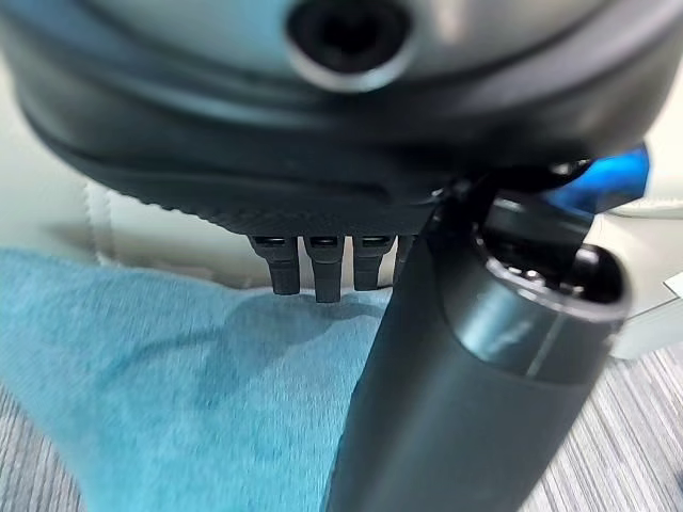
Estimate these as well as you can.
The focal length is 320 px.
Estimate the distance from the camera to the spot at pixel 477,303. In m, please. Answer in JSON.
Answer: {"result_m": 0.065}
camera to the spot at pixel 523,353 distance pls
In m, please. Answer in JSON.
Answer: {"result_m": 0.063}
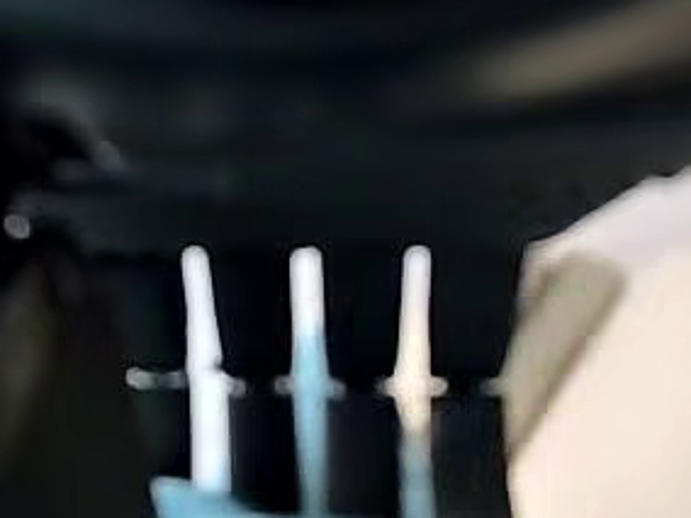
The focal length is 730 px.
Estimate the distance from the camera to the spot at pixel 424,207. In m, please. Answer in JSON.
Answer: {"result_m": 0.080}
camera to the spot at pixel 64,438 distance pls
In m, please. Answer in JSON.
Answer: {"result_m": 0.071}
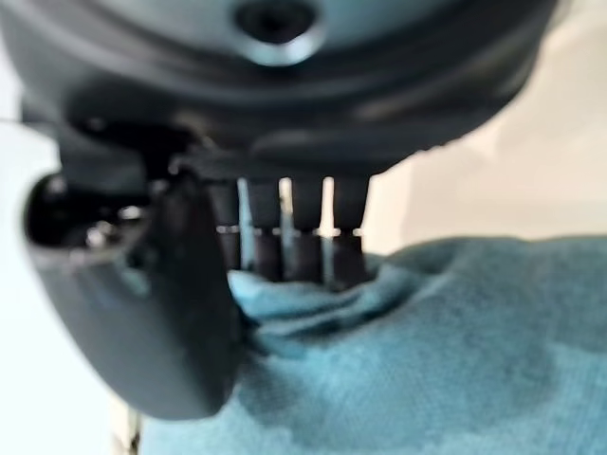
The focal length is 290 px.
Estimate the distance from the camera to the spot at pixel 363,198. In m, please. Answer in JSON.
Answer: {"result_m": 0.119}
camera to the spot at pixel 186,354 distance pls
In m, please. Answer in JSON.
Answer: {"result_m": 0.083}
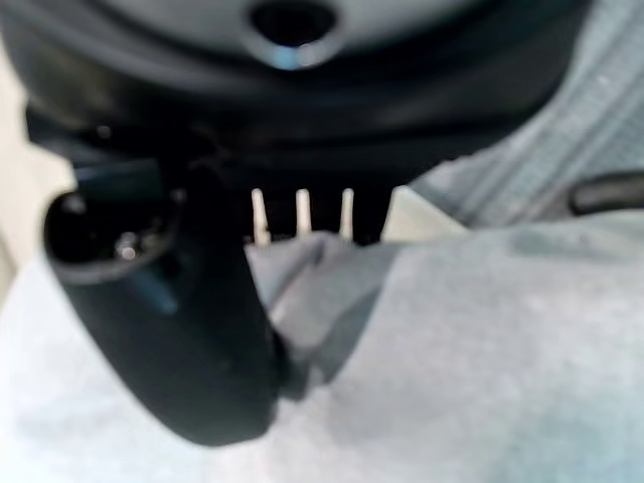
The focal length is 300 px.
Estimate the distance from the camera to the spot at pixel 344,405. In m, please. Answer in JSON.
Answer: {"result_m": 0.102}
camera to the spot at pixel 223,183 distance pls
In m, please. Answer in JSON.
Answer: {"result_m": 0.074}
